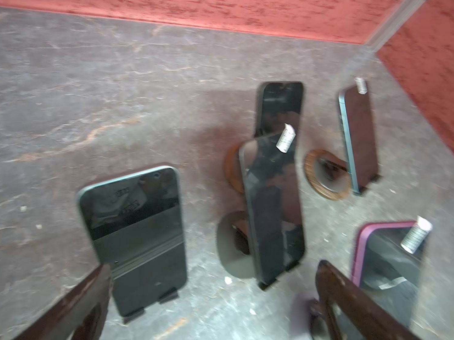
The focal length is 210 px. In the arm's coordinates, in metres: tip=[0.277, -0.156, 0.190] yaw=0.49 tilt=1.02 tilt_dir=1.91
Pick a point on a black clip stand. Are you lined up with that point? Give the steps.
Black clip stand: pixel (168, 293)
Spot straight below the gripper: (179, 283)
Offset right in the image ~ -0.011 m
Offset up in the image ~ -0.009 m
Image right, in the arm's axes = (cos(yaw), sin(yaw)) = (cos(0.49), sin(0.49)) = (0.882, 0.471)
Image up, in the arm's axes = (-sin(yaw), cos(yaw)) = (-0.471, 0.882)
Move = offset right * image right + offset up * image up = -0.011 * (0.882, 0.471) + (-0.009) * (-0.471, 0.882) = (-0.005, -0.013) m
New position = tip + move = (0.277, -0.156) + (-0.005, -0.013) = (0.272, -0.169) m
Length of the move = sqrt((-0.005)**2 + (-0.013)**2) = 0.014 m
Lined up (within 0.02 m)? 0.014 < 0.02, so yes
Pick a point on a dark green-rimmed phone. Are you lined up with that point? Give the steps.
Dark green-rimmed phone: pixel (133, 237)
Spot straight below the gripper: (179, 283)
Offset right in the image ~ -0.046 m
Offset up in the image ~ 0.029 m
Image right, in the arm's axes = (cos(yaw), sin(yaw)) = (cos(0.49), sin(0.49)) = (0.882, 0.471)
Image up, in the arm's axes = (-sin(yaw), cos(yaw)) = (-0.471, 0.882)
Move = offset right * image right + offset up * image up = -0.046 * (0.882, 0.471) + 0.029 * (-0.471, 0.882) = (-0.054, 0.004) m
New position = tip + move = (0.277, -0.156) + (-0.054, 0.004) = (0.223, -0.152) m
Length of the move = sqrt((-0.054)**2 + 0.004**2) = 0.054 m
Lined up (within 0.02 m)? 0.054 >= 0.02, so no
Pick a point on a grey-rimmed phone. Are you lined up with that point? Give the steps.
Grey-rimmed phone: pixel (272, 208)
Spot straight below the gripper: (179, 283)
Offset right in the image ~ 0.085 m
Offset up in the image ~ 0.061 m
Image right, in the arm's axes = (cos(yaw), sin(yaw)) = (cos(0.49), sin(0.49)) = (0.882, 0.471)
Image up, in the arm's axes = (-sin(yaw), cos(yaw)) = (-0.471, 0.882)
Move = offset right * image right + offset up * image up = 0.085 * (0.882, 0.471) + 0.061 * (-0.471, 0.882) = (0.046, 0.094) m
New position = tip + move = (0.277, -0.156) + (0.046, 0.094) = (0.323, -0.062) m
Length of the move = sqrt(0.046**2 + 0.094**2) = 0.105 m
Lined up (within 0.02 m)? 0.105 >= 0.02, so no
